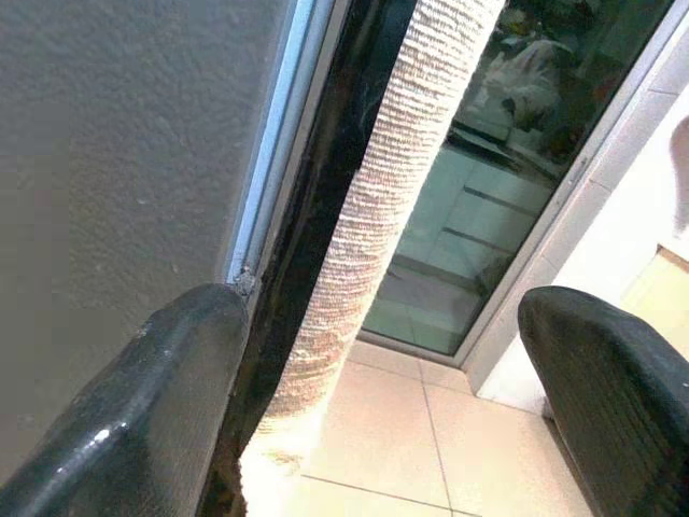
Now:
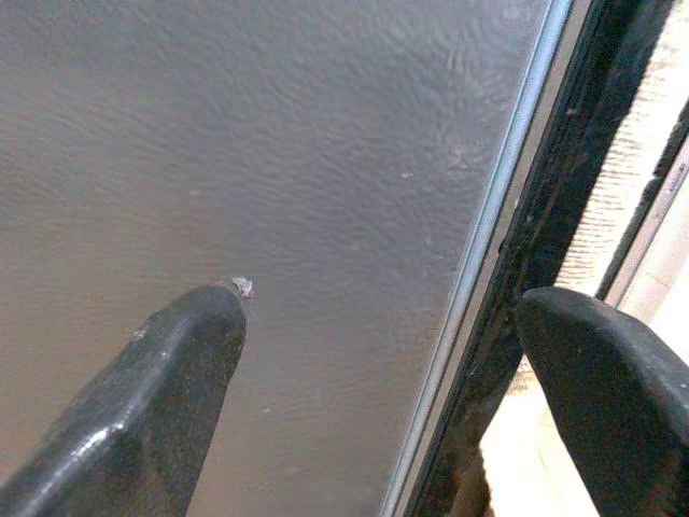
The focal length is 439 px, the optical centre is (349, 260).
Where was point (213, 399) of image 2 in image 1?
on the gripper
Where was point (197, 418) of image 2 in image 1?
on the gripper
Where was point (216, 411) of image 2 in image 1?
on the gripper
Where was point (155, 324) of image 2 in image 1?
on the gripper
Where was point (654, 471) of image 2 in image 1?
on the gripper
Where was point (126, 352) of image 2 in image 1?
on the gripper
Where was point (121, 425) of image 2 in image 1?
on the gripper
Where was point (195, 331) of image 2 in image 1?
on the gripper
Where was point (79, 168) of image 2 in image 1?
out of view
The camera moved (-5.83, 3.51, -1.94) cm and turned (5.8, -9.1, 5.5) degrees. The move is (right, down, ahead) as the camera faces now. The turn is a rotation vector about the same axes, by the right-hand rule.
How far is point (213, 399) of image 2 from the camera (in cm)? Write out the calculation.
Match in image 1: it moves with the camera, so can't triangulate
Depth ≈ 8.1 cm
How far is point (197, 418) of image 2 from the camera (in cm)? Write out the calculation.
Match in image 1: it moves with the camera, so can't triangulate
Depth ≈ 7.3 cm
